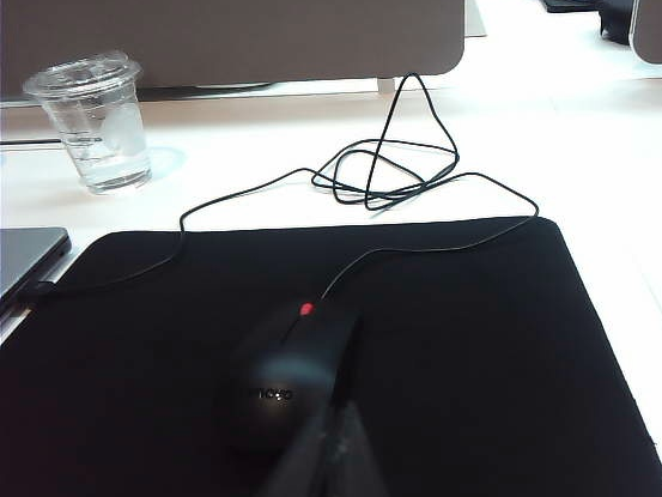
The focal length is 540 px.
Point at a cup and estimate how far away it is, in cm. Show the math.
Position in the image: (86, 96)
Edges: (77, 61), (111, 189)
Apparent size = √((111 − 77)² + (189 − 61)²) = 132 px
True size ≈ 11.9 cm
Depth = focal length × true size ÷ apparent size = 540 × 11.9 ÷ 132 = 48.7 cm
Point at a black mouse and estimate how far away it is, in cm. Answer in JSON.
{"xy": [280, 376], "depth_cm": 25.9}
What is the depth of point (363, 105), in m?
0.675
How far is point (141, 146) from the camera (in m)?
0.519
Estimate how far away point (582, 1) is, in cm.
107.0
